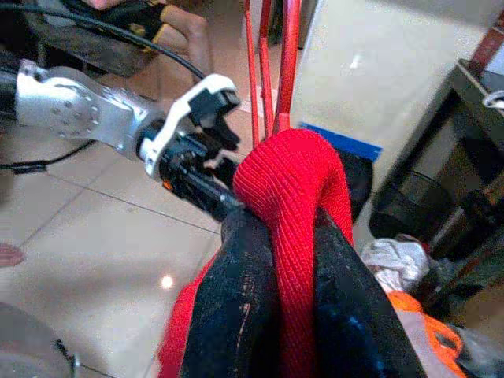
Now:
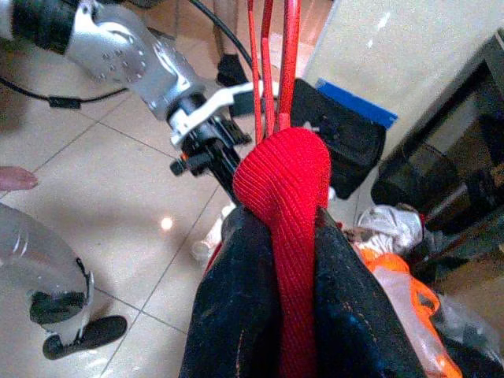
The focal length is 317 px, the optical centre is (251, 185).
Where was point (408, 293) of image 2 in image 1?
[425, 333]
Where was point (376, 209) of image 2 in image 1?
[376, 243]
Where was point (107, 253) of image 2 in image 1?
[100, 324]
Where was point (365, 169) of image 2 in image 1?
[358, 204]
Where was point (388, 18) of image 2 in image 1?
[358, 60]
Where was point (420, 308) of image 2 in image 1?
[441, 350]
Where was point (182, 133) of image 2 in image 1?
moved
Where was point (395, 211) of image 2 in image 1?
[396, 243]
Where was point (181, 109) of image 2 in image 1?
moved
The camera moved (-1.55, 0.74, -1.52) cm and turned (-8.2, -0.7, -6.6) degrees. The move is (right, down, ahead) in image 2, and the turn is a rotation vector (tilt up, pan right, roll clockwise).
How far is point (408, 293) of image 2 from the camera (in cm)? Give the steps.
Same point in image 1: (425, 333)
Lens distortion: small
Without the rotation = (425, 333) rotated by (8.2, 0.7, 6.6) degrees = (405, 299)
Shift in y = 299 − 293 = 6 px, too small to triangulate
Estimated depth ≈ 80.1 cm
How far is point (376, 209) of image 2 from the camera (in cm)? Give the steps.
Same point in image 1: (376, 243)
Lens distortion: small
Without the rotation = (376, 243) rotated by (8.2, 0.7, 6.6) degrees = (373, 211)
Shift in x = 373 − 376 = -3 px, too small to triangulate
Estimated depth ≈ 112.8 cm
